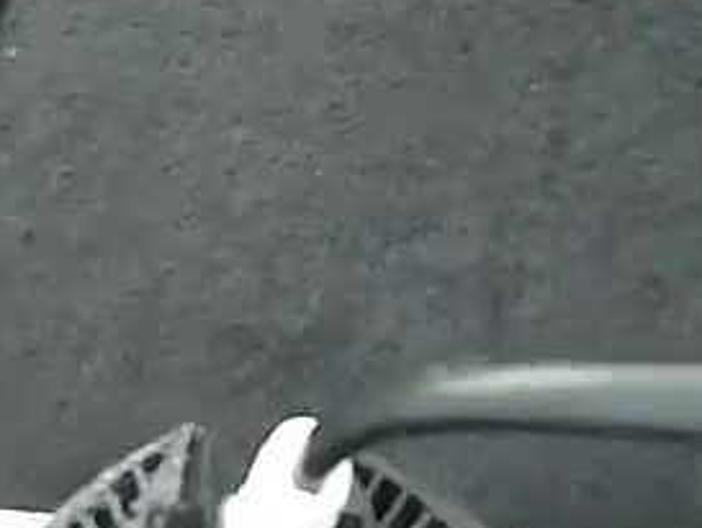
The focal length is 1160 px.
The surface at (453, 305) — depth?
(a) 277 mm
(b) 442 mm
(c) 109 mm
(d) 173 mm
Answer: d
From the camera, how far is the surface at (135, 364)?
(a) 177 mm
(b) 29 mm
(c) 97 mm
(d) 53 mm
Answer: a
Please estimate how far the surface at (230, 367) lies from the surface at (135, 364).
(a) 26 mm
(b) 79 mm
(c) 15 mm
(d) 45 mm
Answer: c
Estimate the camera's range to the surface at (487, 19).
(a) 197 mm
(b) 106 mm
(c) 57 mm
Answer: a
How far into the scene is the surface at (271, 395), counting from the camera?
(a) 714 mm
(b) 171 mm
(c) 1459 mm
(d) 350 mm
Answer: b
Work out how far the surface at (230, 367) is from the camera's viewpoint.
(a) 174 mm
(b) 277 mm
Answer: a
Between the surface at (487, 19) and the surface at (271, 395), what's the distance?
(a) 161 mm
(b) 74 mm
Answer: b
Tell me if the surface at (685, 227) is beyond 100 mm from the camera.
(a) Yes
(b) No
Answer: a
